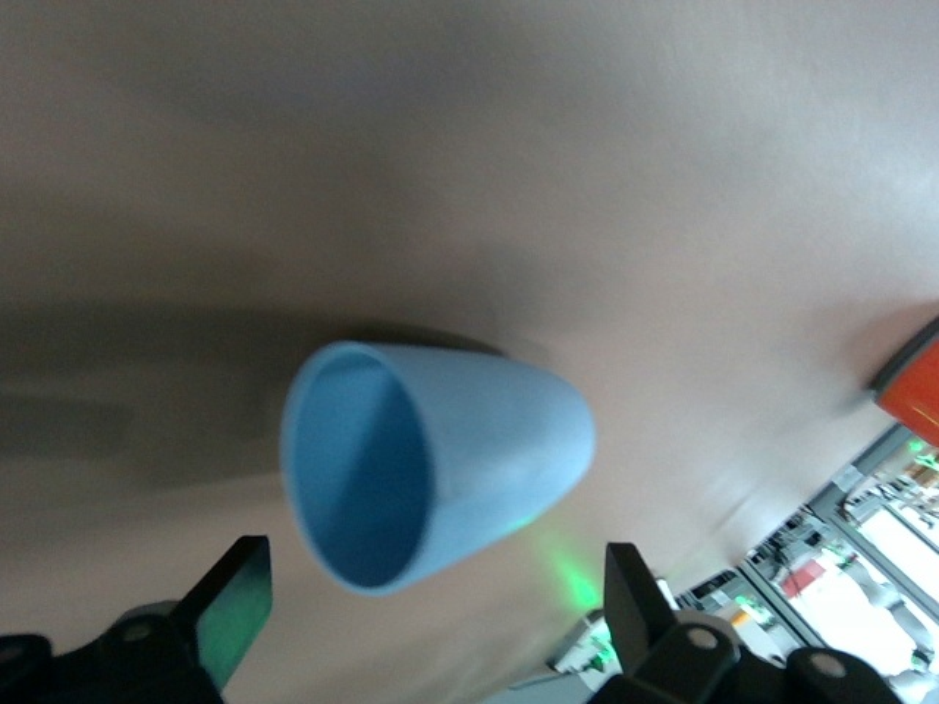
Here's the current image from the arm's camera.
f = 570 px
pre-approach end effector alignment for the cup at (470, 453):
right: 0.009 m, then up: 0.035 m
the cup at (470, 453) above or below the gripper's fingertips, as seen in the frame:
above
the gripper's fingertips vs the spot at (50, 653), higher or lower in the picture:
higher
